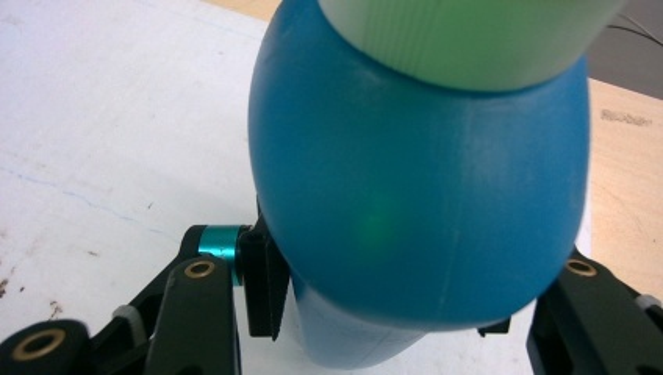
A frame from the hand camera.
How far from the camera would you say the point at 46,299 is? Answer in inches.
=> 7.1
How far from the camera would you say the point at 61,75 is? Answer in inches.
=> 10.1
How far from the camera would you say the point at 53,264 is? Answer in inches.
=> 7.5
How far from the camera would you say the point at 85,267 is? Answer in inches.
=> 7.5
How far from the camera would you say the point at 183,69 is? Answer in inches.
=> 10.5
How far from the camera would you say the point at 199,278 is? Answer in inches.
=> 2.7
